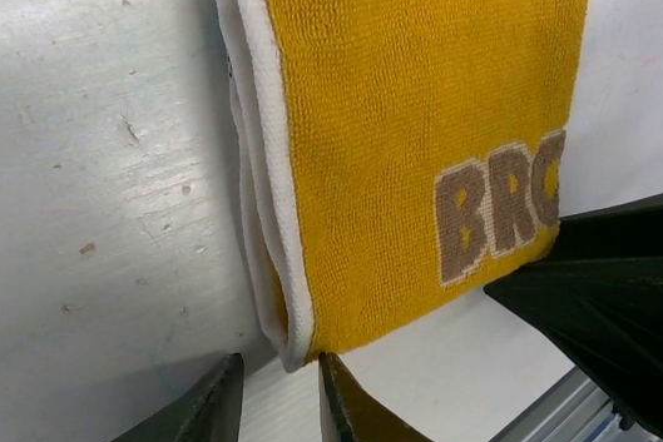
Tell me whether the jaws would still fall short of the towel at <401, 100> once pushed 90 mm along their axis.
No.
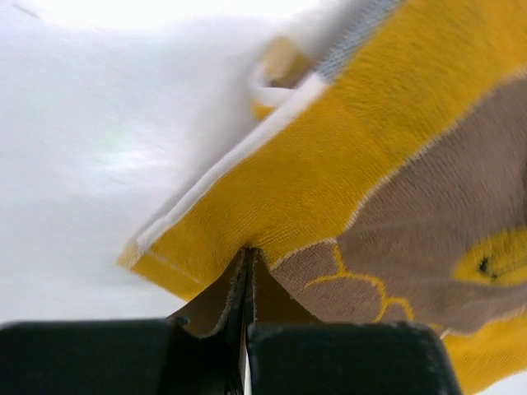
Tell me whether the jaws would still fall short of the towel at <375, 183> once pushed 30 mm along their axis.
No.
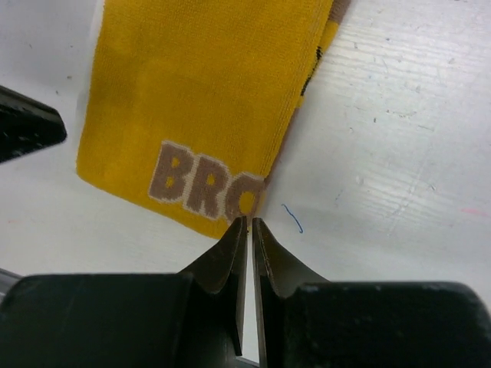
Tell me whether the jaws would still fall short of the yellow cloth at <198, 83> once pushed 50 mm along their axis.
Yes.
